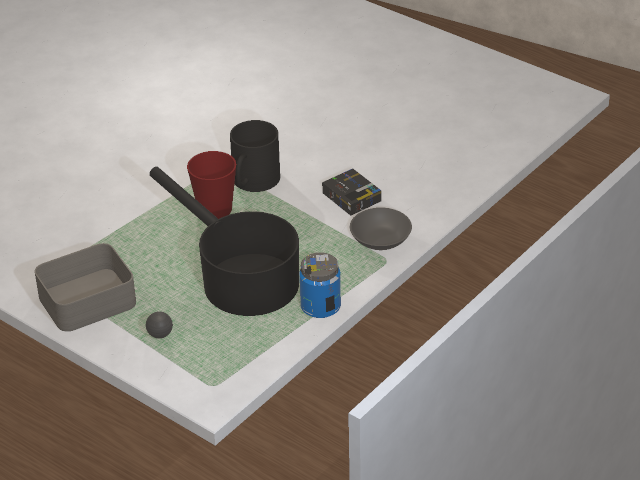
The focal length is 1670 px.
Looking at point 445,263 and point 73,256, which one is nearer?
point 73,256

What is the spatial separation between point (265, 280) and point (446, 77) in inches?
31.57

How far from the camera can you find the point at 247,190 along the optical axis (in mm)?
3108

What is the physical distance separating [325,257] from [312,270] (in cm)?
4.0

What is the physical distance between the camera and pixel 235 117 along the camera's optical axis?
329.9cm

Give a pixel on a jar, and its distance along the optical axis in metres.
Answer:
[320,285], 2.775 metres

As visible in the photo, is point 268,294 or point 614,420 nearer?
point 268,294

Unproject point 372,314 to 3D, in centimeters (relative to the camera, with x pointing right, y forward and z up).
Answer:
(13.4, 425.7, -19.0)

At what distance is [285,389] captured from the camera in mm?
4050

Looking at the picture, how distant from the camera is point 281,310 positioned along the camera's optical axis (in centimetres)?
284.5

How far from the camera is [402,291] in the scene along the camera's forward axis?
432.4 cm

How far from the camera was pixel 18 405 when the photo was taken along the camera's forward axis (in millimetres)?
4027

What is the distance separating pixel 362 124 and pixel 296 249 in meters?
0.525

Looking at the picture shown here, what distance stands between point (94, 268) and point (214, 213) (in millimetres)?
249

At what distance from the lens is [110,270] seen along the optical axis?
293.3 cm

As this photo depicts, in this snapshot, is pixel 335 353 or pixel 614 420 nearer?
pixel 614 420

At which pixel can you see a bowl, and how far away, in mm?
(380, 228), 3007 mm

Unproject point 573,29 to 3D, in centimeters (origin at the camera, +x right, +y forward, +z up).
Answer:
(77.9, 513.9, 64.7)

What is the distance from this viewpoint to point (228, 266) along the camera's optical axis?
2933 millimetres
